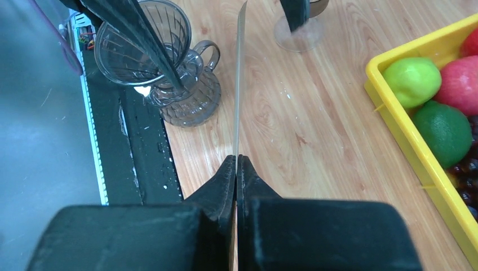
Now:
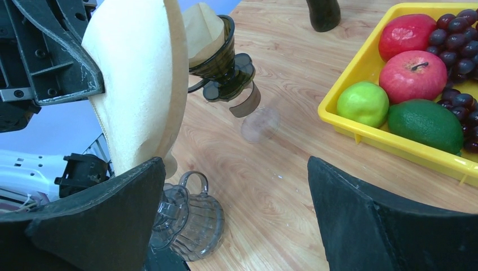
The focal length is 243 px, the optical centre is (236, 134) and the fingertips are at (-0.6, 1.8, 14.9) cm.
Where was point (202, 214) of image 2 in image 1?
[203, 91]
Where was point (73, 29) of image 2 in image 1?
out of view
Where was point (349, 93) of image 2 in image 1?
[411, 66]
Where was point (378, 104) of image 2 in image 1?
[426, 93]
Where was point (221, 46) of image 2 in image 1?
out of view
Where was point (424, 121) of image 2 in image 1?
[448, 134]
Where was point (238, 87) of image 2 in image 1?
out of view
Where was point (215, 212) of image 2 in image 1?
[214, 95]
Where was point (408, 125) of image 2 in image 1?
[434, 128]
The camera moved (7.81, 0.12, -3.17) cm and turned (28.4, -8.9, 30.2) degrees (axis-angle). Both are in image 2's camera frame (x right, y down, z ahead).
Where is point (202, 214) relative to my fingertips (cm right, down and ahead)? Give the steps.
Same point in image 1: (203, 91)
Lens distortion: small
Corrected for the turn = (203, 91) rotated by (-28.4, 8.9, -30.2) degrees = (254, 223)
Shift in x = 254 − 202 = 52 px
Pixels from centre = 254 − 236 = 18 px
Depth = (focal length × move right − pixels from centre × move ahead) / shift = (243 × 7.81 − 18 × (-3.17)) / 52 = (1897.83 − (-57.06)) / 52 = 1954.89 / 52 = 37.6 cm
Right of the camera ≈ -5.4 cm
Down from the camera ≈ 12.6 cm
Offset = (right, down, depth) − fingertips = (-5.4, 12.6, 37.6) − (-0.6, 1.8, 14.9) = (-4.8, 10.8, 22.7) cm
If I closed now, would that point be between the fingertips? no
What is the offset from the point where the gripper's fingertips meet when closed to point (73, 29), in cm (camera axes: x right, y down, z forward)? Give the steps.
Same point in image 1: out of view, so can't triangulate
Estimated depth ≈ 17.7 cm
Right of the camera ≈ -12.1 cm
Down from the camera ≈ -7.7 cm
Offset = (right, down, depth) − fingertips = (-12.1, -7.7, 17.7) − (-0.6, 1.8, 14.9) = (-11.5, -9.5, 2.8) cm
If I closed now, would that point be between the fingertips? no
